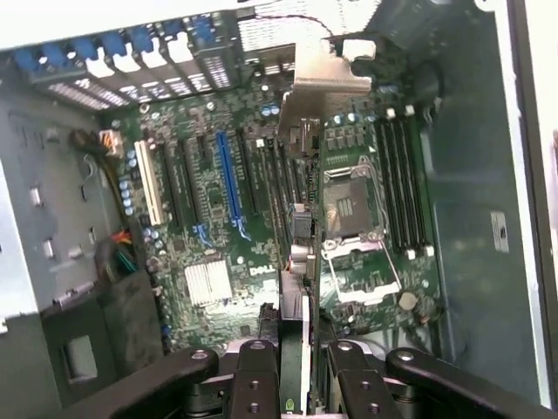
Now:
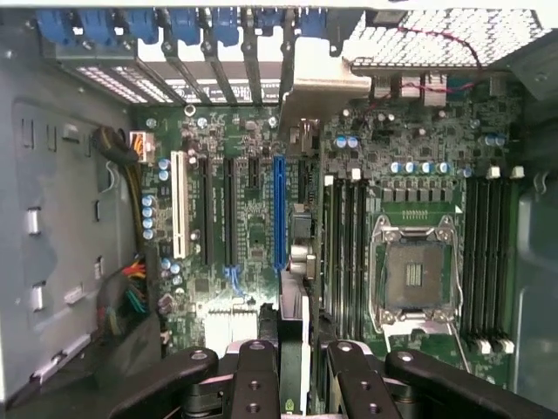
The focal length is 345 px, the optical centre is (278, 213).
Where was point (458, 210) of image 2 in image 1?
[371, 150]
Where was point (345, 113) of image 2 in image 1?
[264, 88]
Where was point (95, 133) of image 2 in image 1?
[71, 134]
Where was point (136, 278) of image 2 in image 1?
[124, 243]
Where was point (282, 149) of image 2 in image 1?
[222, 126]
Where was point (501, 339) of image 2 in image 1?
[424, 246]
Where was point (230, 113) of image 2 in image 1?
[176, 105]
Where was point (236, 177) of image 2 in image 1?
[190, 154]
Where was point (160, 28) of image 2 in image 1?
[100, 48]
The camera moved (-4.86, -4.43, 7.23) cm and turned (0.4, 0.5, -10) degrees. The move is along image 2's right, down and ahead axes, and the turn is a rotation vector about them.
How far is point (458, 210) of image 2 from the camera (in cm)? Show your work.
Same point in image 1: (371, 150)
Lens distortion: small
With the camera's turn undone = (371, 150) rotated by (-0.4, -0.5, 10) degrees = (377, 169)
Disparity in x = 377 - 458 = -81 px
Pixels from centre = 377 - 278 = 99 px
Depth = (focal length * move right - pixels from centre * move ahead) / disparity = (345 * (-4.86) - 99 * 7.23) / (-81) = (-1676.7 - 715.77) / (-81) = -2392.47 / (-81) = 29.5 cm
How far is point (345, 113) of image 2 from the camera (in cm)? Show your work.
Same point in image 1: (264, 88)
Lens distortion: small
With the camera's turn undone = (264, 88) rotated by (-0.4, -0.5, 10) degrees = (283, 90)
Disparity in x = 283 - 345 = -62 px
Pixels from centre = 283 - 278 = 5 px
Depth = (focal length * move right - pixels from centre * move ahead) / disparity = (345 * (-4.86) - 5 * 7.23) / (-62) = (-1676.7 - 36.15) / (-62) = -1712.85 / (-62) = 27.6 cm
